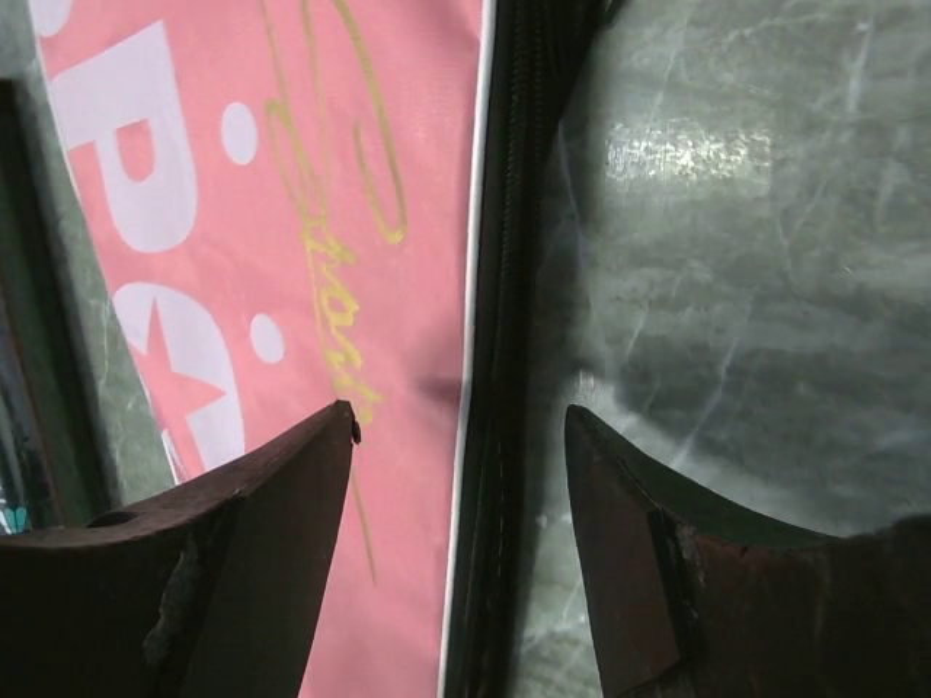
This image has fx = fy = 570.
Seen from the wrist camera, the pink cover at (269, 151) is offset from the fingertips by 5.8 cm to the left.
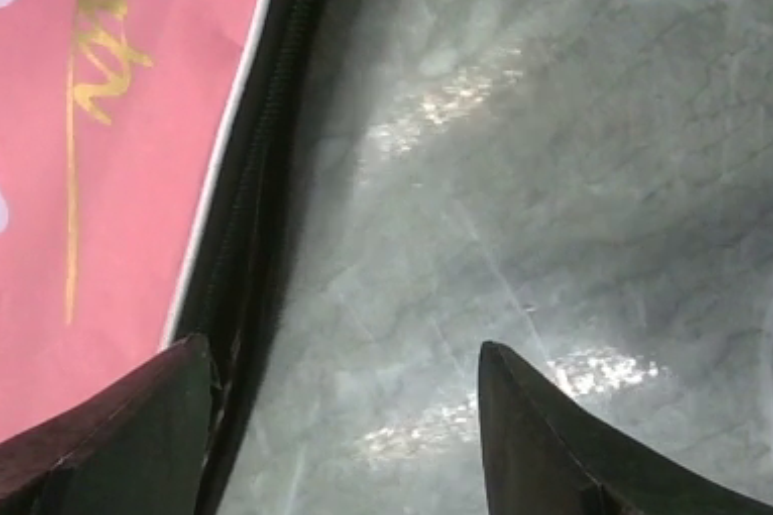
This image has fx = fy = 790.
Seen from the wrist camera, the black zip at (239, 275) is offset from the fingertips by 3.1 cm to the left.
